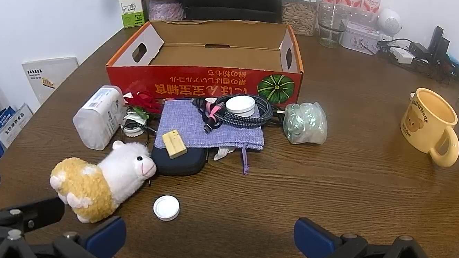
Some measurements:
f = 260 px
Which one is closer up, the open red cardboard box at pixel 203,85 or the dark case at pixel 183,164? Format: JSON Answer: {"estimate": "dark case"}
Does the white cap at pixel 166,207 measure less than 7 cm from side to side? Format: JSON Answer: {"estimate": true}
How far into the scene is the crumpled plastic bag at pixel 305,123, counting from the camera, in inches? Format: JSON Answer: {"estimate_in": 12.8}
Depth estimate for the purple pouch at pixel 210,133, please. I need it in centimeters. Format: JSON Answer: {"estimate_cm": 34.4}
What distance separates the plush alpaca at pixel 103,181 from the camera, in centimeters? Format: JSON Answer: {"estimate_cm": 27.0}
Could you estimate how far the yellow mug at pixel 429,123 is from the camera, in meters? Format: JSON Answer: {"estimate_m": 0.304}
